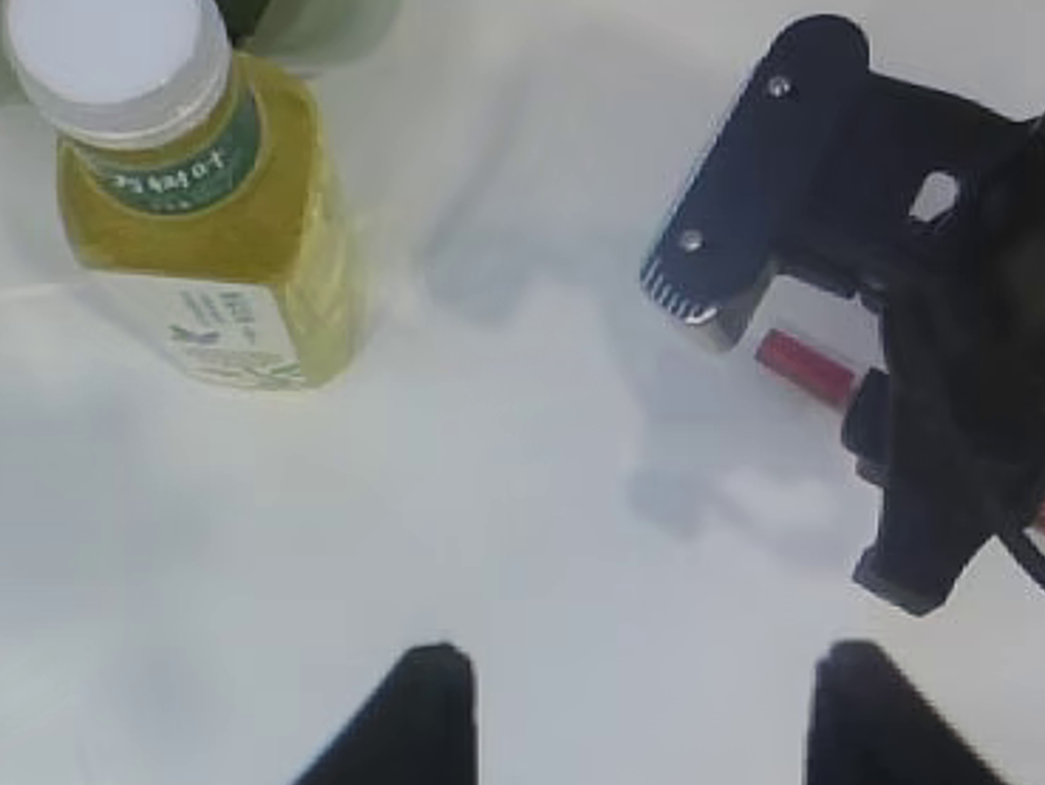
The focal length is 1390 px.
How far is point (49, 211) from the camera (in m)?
0.473
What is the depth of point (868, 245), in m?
0.310
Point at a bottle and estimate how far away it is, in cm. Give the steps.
Position in the image: (199, 205)
Endpoints: (62, 201), (318, 119)
Apparent span = √((318 - 62)² + (201 - 119)²) = 269 px
True span ≈ 6.4 cm
Distance from the camera = focal length × true span / apparent span = 1390 × 6.4 / 269 = 33.1 cm
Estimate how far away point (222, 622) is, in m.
0.447
